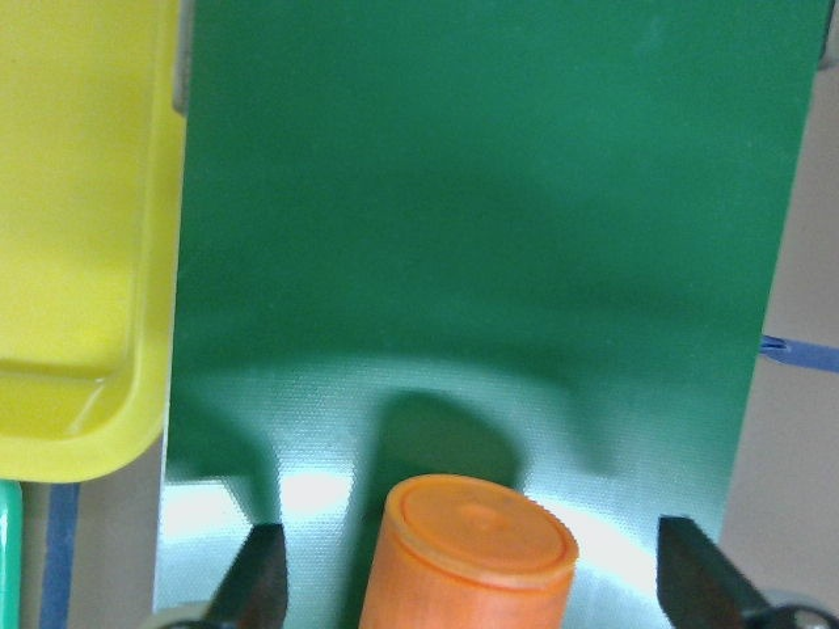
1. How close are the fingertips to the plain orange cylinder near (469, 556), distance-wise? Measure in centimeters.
Close to 3.0 centimeters.
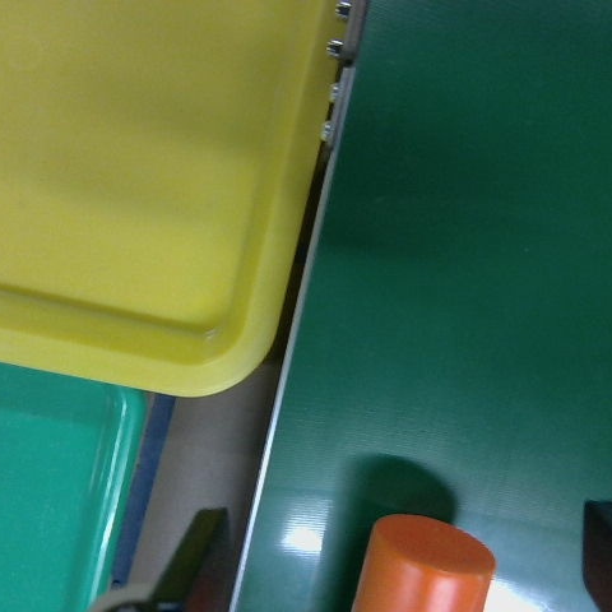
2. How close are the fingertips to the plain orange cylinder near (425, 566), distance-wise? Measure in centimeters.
Close to 5.1 centimeters.
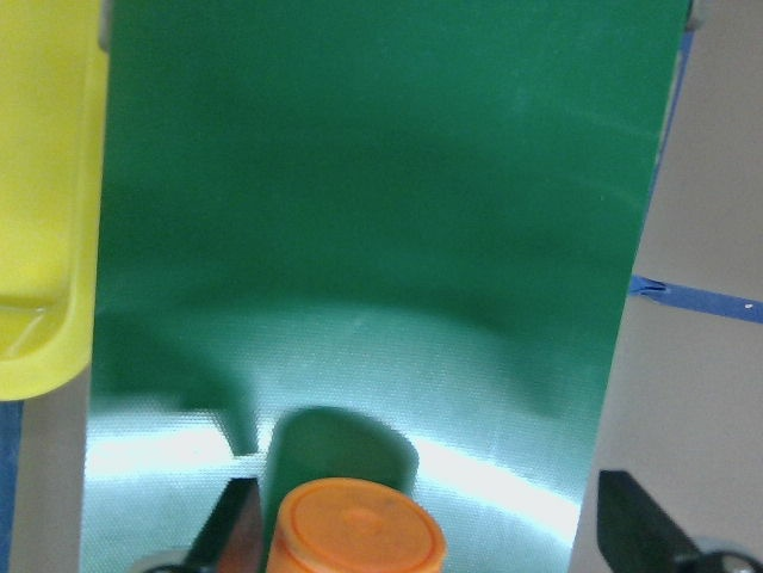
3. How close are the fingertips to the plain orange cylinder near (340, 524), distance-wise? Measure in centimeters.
Close to 2.8 centimeters.
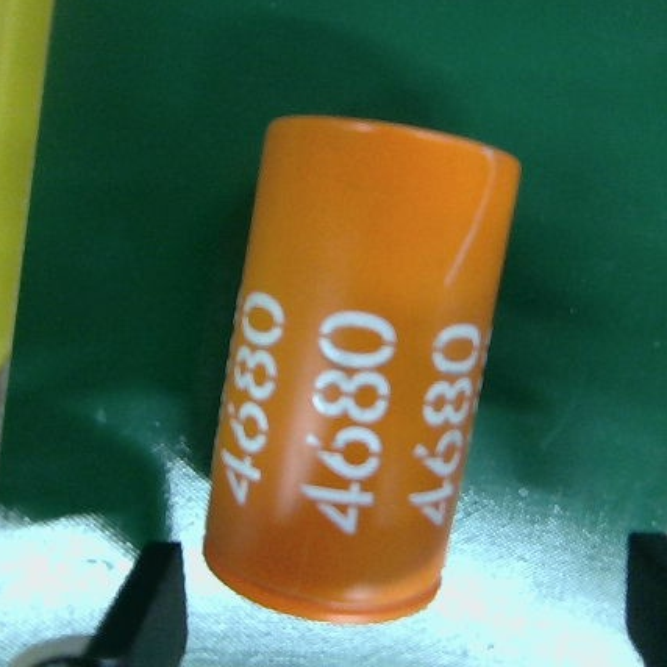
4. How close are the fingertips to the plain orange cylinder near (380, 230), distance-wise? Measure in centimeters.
Close to 8.2 centimeters.
